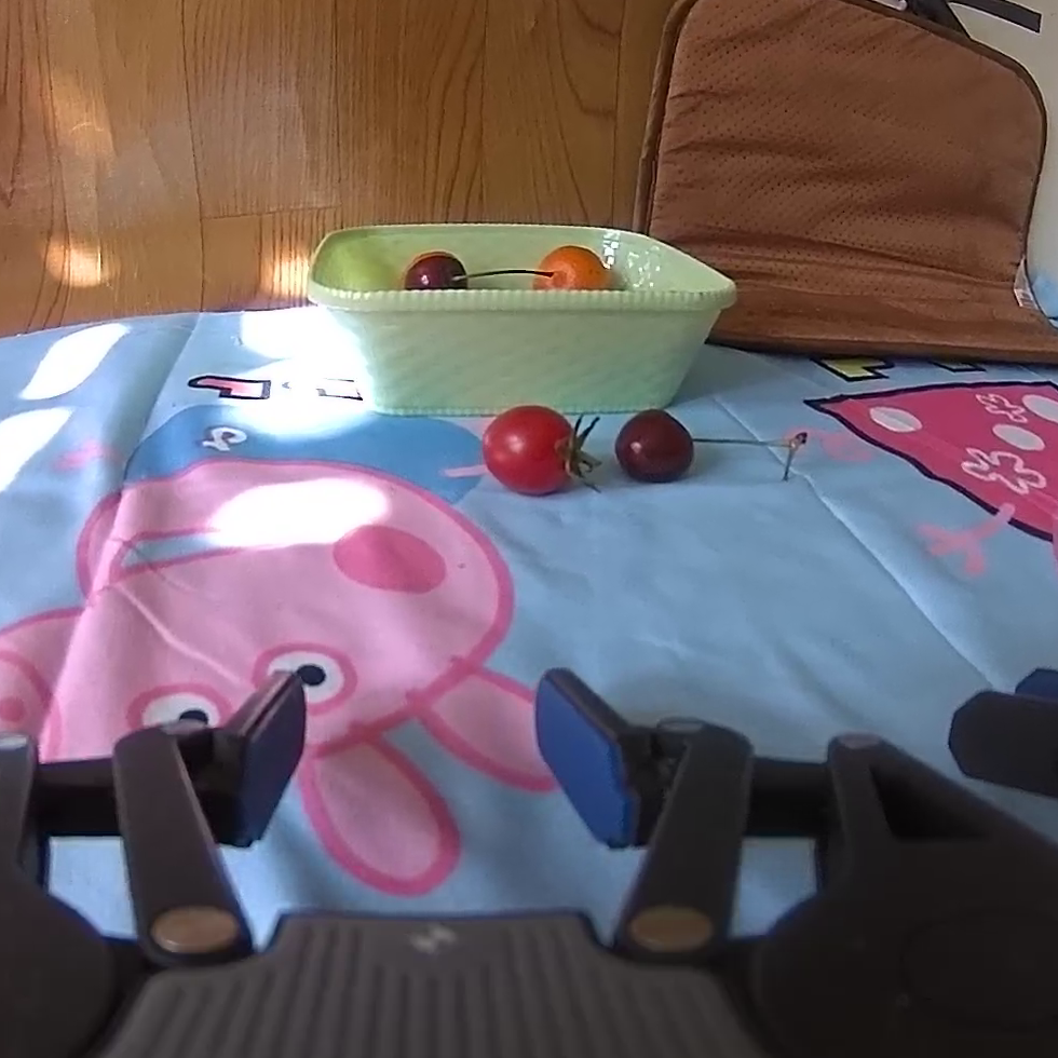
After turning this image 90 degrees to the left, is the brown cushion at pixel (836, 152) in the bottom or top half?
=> top
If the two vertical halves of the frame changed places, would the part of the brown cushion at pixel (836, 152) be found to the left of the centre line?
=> yes
